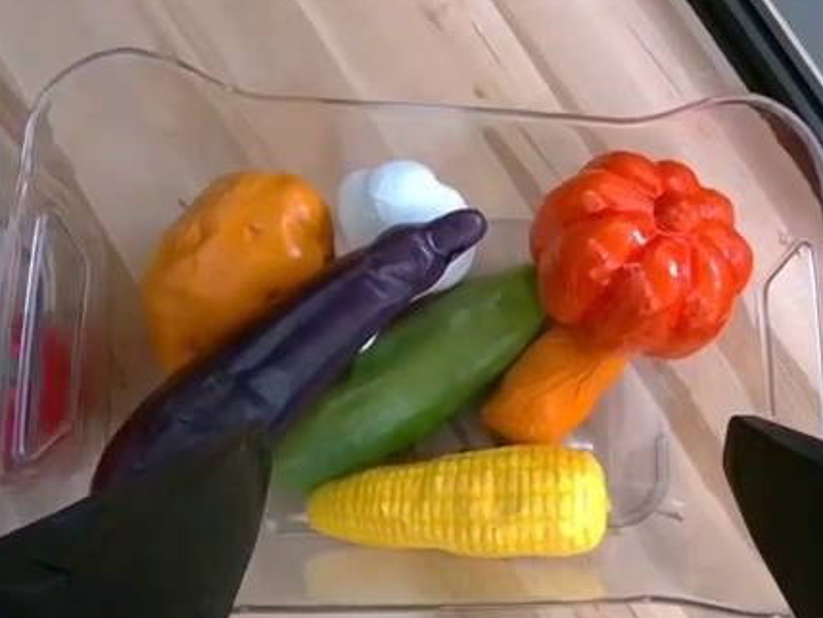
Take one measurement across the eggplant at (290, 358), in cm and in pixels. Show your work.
Actual size ≈ 3.1 cm
Edges: (263, 318), (316, 396)
Size in pixels = √((316 − 263)² + (396 − 318)²) = 94 px
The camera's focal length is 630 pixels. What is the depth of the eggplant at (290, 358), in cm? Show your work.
Distance from the camera = focal length × actual size / size in pixels = 630 × 3.1 / 94 = 20.8 cm
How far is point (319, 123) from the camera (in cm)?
30.1
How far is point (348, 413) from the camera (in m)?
0.241
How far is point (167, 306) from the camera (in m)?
0.229
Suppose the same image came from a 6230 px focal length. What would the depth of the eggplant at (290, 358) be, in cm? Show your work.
Distance from the camera = focal length × actual size / size in pixels = 6230 × 3.1 / 94 = 205.5 cm
